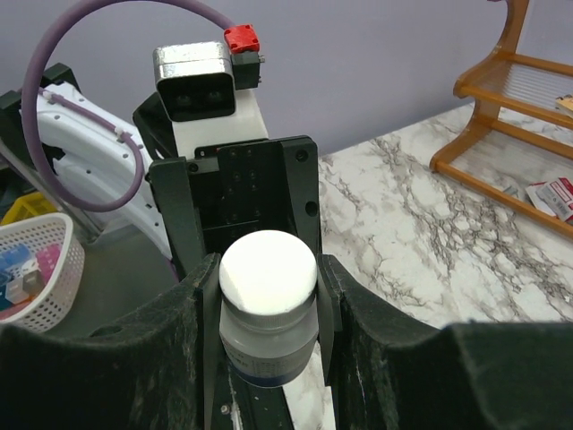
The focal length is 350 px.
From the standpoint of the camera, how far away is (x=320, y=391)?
454mm

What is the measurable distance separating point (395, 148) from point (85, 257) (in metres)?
0.68

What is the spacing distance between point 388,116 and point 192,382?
812mm

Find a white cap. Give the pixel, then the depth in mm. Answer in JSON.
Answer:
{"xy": [268, 271], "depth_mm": 137}

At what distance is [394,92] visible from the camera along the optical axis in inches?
30.17

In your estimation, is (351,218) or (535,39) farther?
(535,39)

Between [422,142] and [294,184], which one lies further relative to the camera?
[422,142]

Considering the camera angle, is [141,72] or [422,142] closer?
[141,72]

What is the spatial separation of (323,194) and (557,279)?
0.39 m

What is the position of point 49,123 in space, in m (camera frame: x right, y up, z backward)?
(-0.256, 0.100, -0.374)

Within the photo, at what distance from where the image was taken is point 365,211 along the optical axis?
64.2cm

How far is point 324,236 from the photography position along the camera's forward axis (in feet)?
2.05

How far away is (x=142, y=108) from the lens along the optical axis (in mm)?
268

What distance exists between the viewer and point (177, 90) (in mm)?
192

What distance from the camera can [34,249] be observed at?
0.71m

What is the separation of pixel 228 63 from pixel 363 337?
171 millimetres

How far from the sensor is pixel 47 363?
36mm

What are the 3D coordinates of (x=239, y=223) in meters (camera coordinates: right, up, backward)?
(-0.032, -0.005, -0.235)
